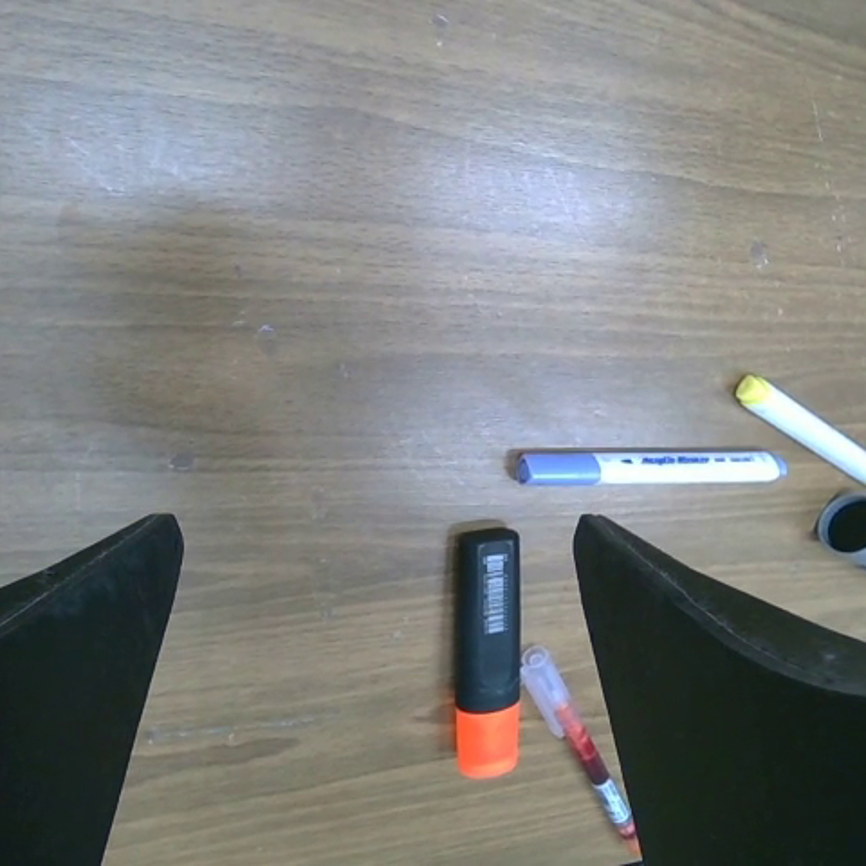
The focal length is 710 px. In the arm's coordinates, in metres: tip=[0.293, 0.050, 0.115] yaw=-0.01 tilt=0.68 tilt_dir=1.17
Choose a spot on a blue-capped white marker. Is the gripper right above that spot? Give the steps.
Blue-capped white marker: at (538, 468)
Going straight down, the gripper lands at: (298, 426)
Gap right in the picture ≈ 0.087 m
Gap up in the picture ≈ -0.020 m
Picture right, in the arm's axes = (cos(yaw), sin(yaw)) = (cos(-0.01), sin(-0.01)) = (1.000, -0.010)
Picture up, in the arm's axes = (-sin(yaw), cos(yaw)) = (0.010, 1.000)
Move = gap right × picture right + gap up × picture up = 0.087 × (1.000, -0.010) + (-0.020) × (0.010, 1.000) = (0.087, -0.021) m
New position = tip + move = (0.293, 0.050) + (0.087, -0.021) = (0.380, 0.029) m
Distance to move = √(0.087² + (-0.021)²) = 0.089 m
Lined up (within 0.02 m)? 0.089 ≥ 0.02, so no
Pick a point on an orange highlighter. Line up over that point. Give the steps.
Orange highlighter: at (486, 668)
Going straight down, the gripper lands at: (298, 426)
Gap right in the picture ≈ 0.068 m
Gap up in the picture ≈ -0.099 m
Picture right, in the arm's axes = (cos(yaw), sin(yaw)) = (cos(-0.01), sin(-0.01)) = (1.000, -0.010)
Picture up, in the arm's axes = (-sin(yaw), cos(yaw)) = (0.010, 1.000)
Move = gap right × picture right + gap up × picture up = 0.068 × (1.000, -0.010) + (-0.099) × (0.010, 1.000) = (0.067, -0.100) m
New position = tip + move = (0.293, 0.050) + (0.067, -0.100) = (0.360, -0.050) m
Distance to move = √(0.067² + (-0.100)²) = 0.120 m
Lined up before the move (within 0.02 m)? 0.120 ≥ 0.02, so no
